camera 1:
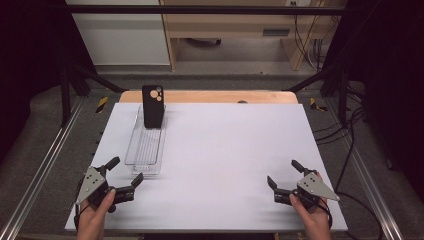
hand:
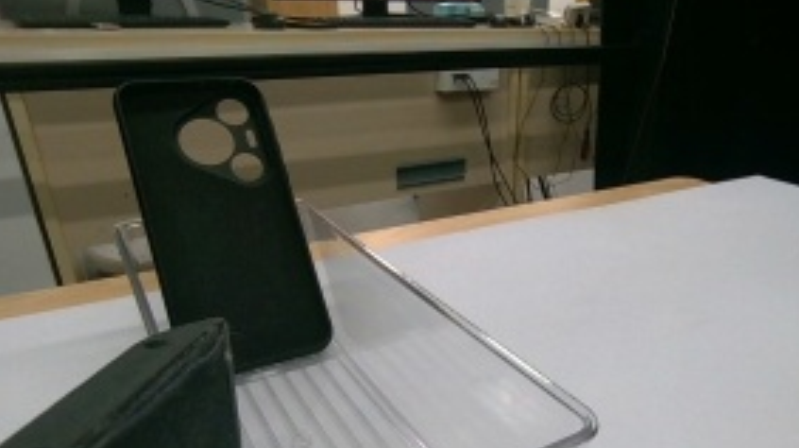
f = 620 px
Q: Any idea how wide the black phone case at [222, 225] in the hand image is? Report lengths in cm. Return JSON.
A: {"value_cm": 7.9}
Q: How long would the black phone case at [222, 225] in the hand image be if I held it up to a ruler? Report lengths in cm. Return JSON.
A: {"value_cm": 16.8}
